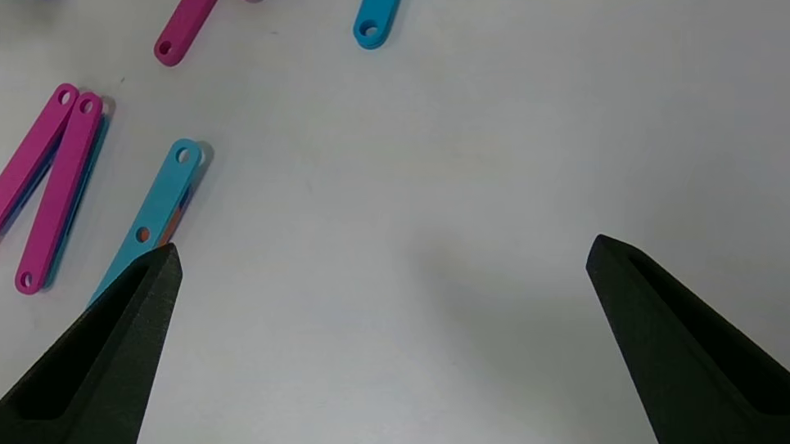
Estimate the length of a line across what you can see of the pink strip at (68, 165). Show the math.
True size: about 12.9 cm
Opposite edges: (26, 293), (93, 94)
Size in pixels = sqrt((93 - 26)^2 + (293 - 94)^2) = 210 px
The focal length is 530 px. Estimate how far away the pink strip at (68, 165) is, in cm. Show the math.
Distance = focal length * true size / size in pixels = 530 * 12.9 / 210 = 32.6 cm
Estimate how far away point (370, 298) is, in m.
0.265
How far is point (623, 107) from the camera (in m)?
0.245
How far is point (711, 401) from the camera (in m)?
0.081
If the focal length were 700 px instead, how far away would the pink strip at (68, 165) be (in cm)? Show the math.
Distance = focal length * true size / size in pixels = 700 * 12.9 / 210 = 43.0 cm
